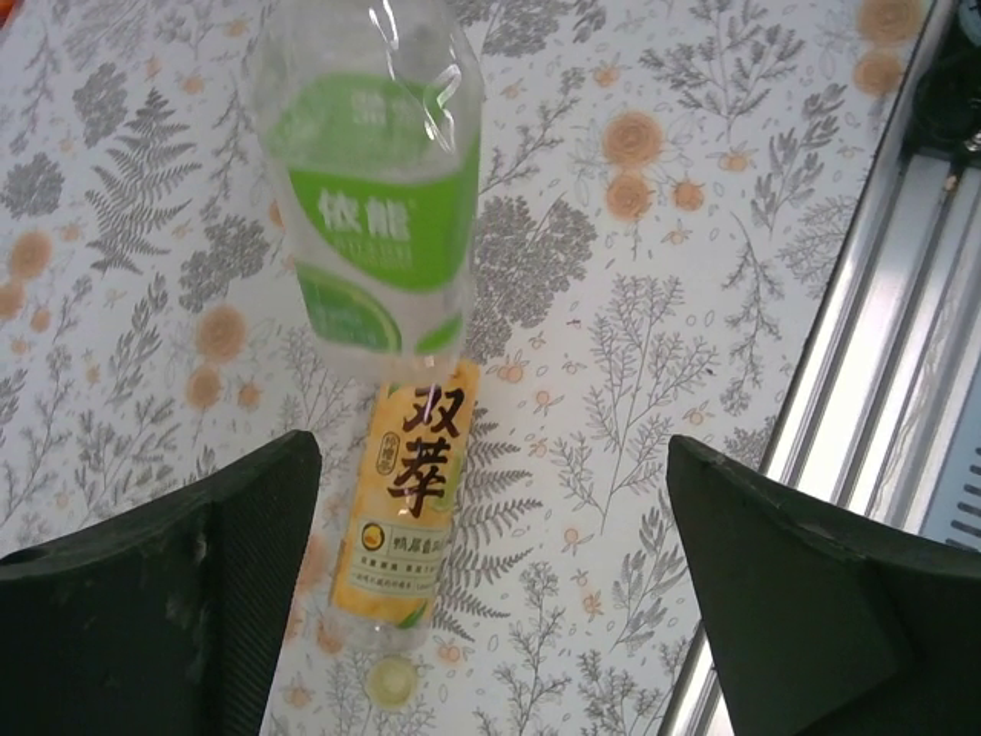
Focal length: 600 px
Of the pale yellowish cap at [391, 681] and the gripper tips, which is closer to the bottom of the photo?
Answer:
The pale yellowish cap at [391, 681].
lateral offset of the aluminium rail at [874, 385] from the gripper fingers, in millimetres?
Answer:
Right: 232 mm.
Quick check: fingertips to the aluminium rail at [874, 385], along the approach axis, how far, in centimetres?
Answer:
14.5 cm.
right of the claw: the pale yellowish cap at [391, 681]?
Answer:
No.
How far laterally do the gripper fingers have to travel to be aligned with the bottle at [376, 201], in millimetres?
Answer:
Left: 31 mm.
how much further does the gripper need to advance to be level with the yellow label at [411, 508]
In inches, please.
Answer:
3.0 in.
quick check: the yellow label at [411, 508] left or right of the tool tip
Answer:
Left.
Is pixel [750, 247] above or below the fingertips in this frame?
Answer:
Above.
